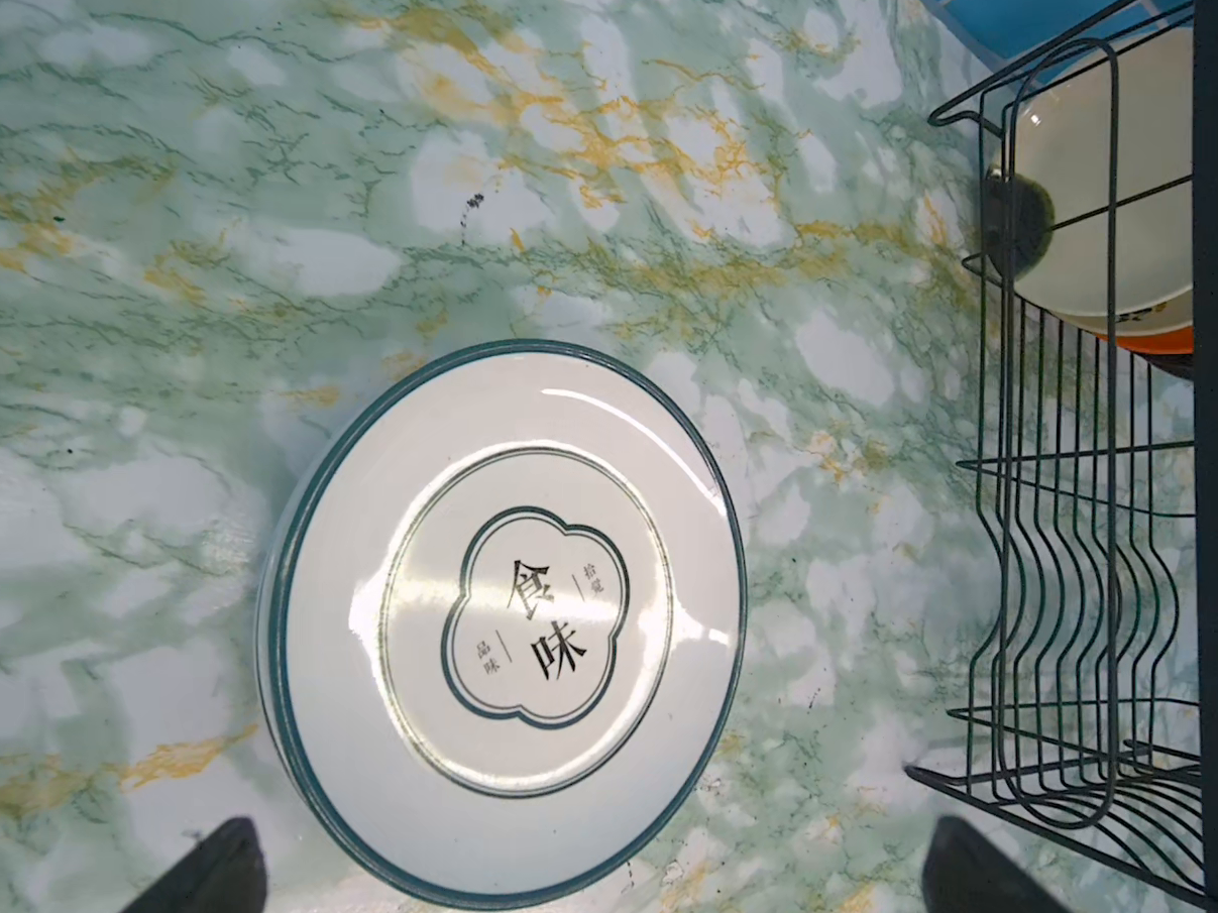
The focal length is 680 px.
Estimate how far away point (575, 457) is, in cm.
25.9
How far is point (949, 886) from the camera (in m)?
0.09
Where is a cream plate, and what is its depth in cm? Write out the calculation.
Pixel: (504, 589)
Opposite edges: (328, 829), (686, 420)
Apparent size = √((686 - 328)² + (829 - 420)²) = 544 px
Real size ≈ 18.2 cm
Distance from the camera = focal length · real size / apparent size = 680 · 18.2 / 544 = 22.8 cm
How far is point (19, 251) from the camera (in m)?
0.20
